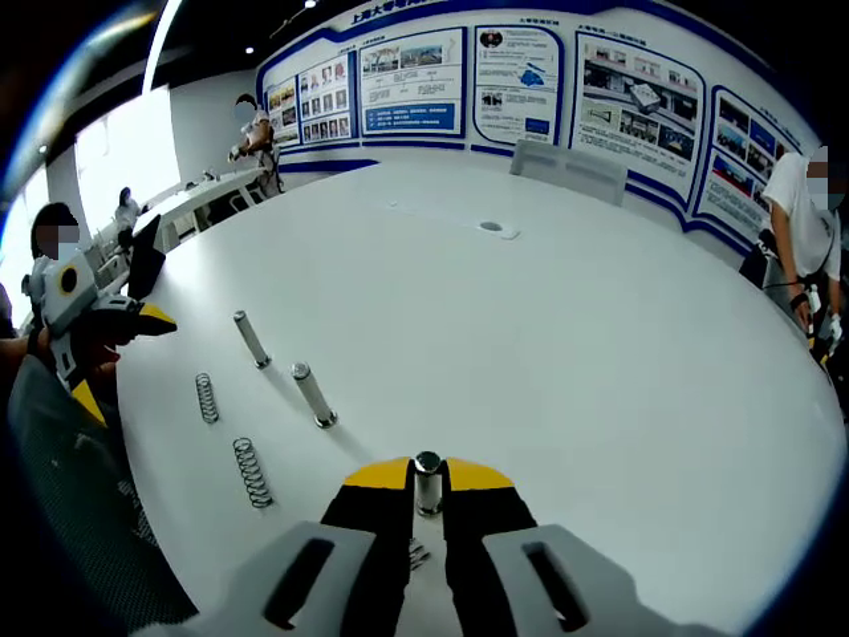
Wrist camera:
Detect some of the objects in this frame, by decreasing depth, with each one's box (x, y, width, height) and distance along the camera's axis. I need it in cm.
1. grey chair: [509, 141, 118, 65]; 72.4 cm
2. metal coil spring: [195, 373, 24, 50]; 17.7 cm
3. metal coil spring: [233, 438, 40, 70]; 13.7 cm

